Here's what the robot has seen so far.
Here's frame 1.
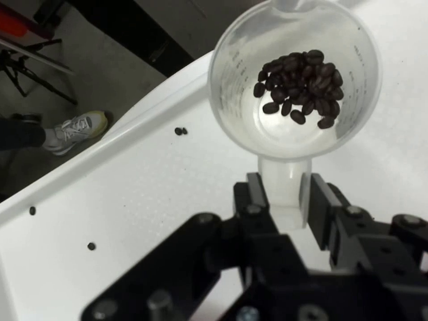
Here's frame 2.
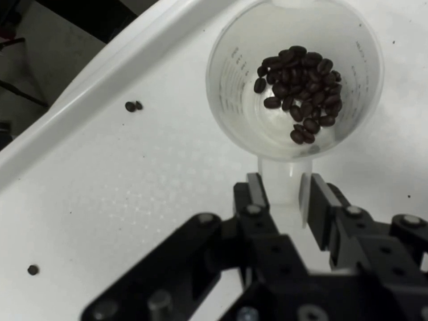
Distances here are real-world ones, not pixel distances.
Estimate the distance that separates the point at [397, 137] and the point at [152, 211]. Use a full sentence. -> The distance of the point at [397, 137] from the point at [152, 211] is about 19.3 centimetres.
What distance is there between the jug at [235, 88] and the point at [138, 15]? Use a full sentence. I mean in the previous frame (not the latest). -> As the crow flies, the jug at [235, 88] to the point at [138, 15] is 51.2 centimetres.
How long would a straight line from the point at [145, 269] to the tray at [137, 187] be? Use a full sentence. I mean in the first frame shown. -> Going straight from the point at [145, 269] to the tray at [137, 187] covers 30.7 centimetres.
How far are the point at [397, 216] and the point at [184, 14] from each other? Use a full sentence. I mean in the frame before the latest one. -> A straight line from the point at [397, 216] to the point at [184, 14] would be 117.7 centimetres long.
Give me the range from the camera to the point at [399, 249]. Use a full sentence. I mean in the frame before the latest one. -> Seen from the camera, the point at [399, 249] lies at a depth of 9.8 centimetres.
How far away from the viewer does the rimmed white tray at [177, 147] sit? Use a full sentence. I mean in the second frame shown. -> In camera coordinates, the rimmed white tray at [177, 147] has a depth of 26.9 centimetres.
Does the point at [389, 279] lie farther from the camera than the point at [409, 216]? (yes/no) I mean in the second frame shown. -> No.
